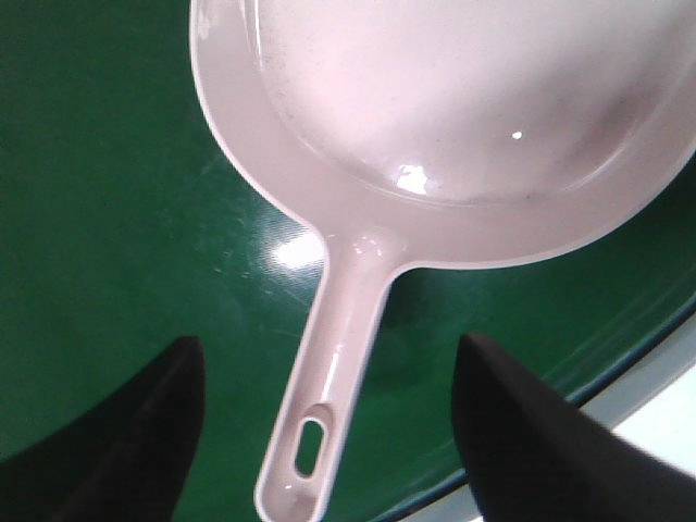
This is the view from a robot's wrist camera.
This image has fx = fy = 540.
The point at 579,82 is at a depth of 9.5 inches.
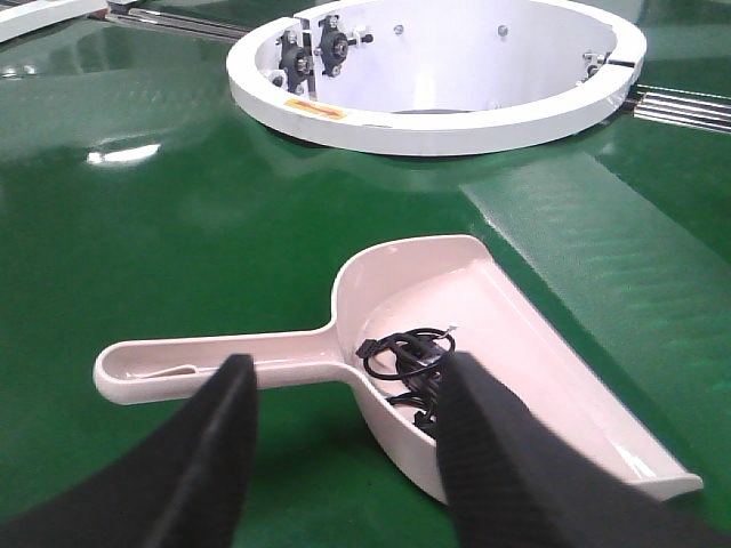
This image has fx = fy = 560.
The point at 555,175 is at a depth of 23.0 inches.
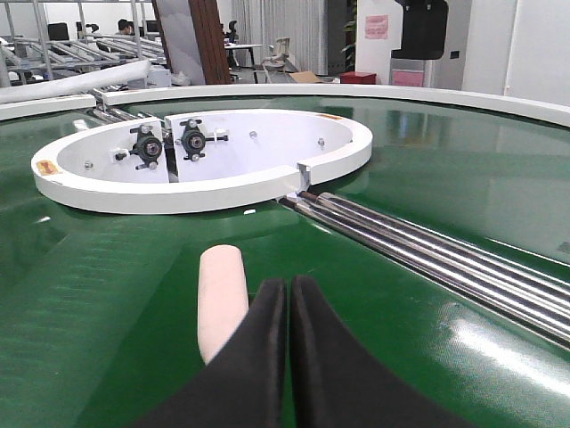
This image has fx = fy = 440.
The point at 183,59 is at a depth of 86.4 inches.
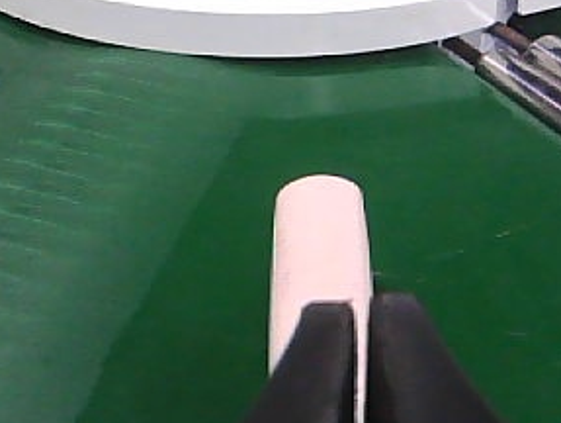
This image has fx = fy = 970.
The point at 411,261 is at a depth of 18.3 inches.
